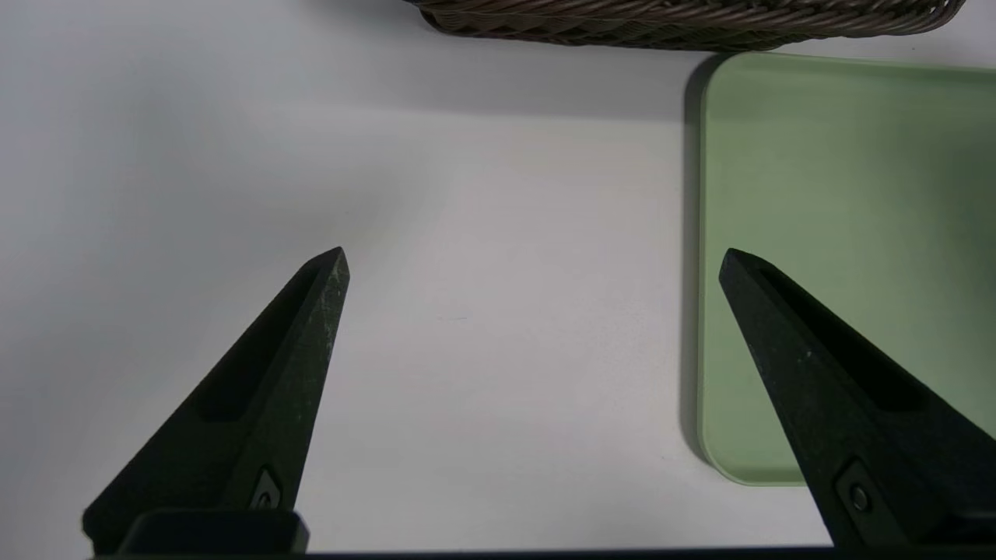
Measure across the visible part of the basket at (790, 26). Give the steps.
Real size ≈ 25.9 cm
Edges: (432, 25), (941, 25)
Apparent size = 941 − 432 = 509 px
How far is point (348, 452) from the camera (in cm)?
29.1
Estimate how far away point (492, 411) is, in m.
0.299
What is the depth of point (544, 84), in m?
0.316
